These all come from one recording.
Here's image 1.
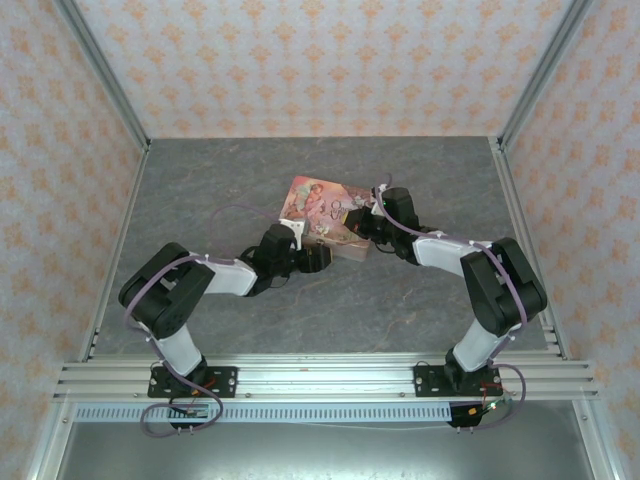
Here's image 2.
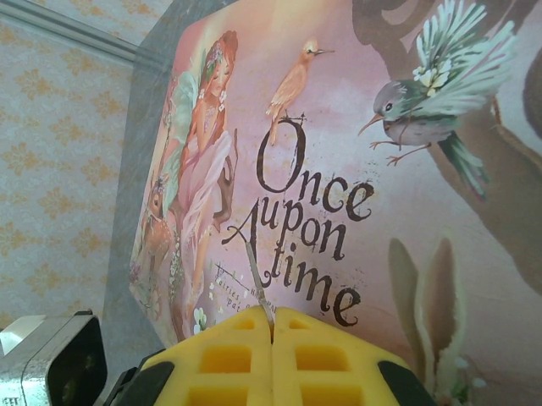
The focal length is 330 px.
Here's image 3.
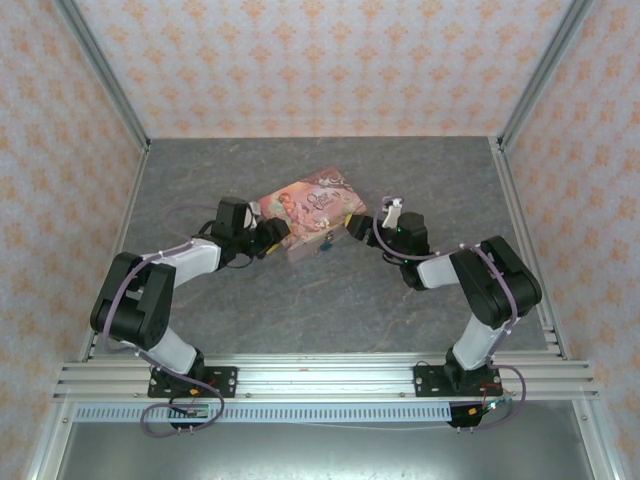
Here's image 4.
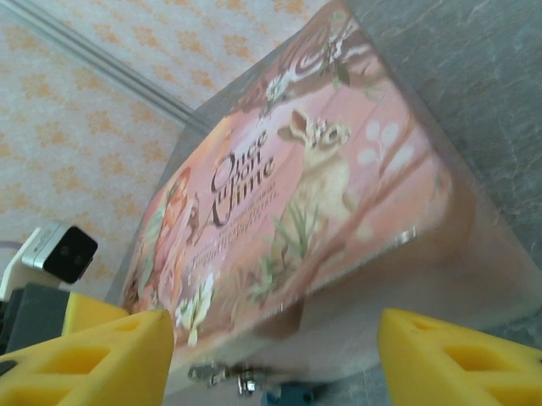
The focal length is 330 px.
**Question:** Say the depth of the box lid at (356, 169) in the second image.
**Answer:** 9.2 centimeters.

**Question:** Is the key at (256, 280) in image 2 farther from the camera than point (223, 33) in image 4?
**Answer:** No.

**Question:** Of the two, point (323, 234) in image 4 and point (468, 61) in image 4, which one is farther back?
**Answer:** Point (468, 61) in image 4.

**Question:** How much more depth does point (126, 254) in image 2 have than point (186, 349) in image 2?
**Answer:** 46.8 centimeters.

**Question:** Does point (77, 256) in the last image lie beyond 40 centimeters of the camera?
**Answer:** No.

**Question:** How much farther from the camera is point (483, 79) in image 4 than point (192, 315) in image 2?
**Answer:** 4.1 centimeters.

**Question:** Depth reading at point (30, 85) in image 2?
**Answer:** 60.3 centimeters.

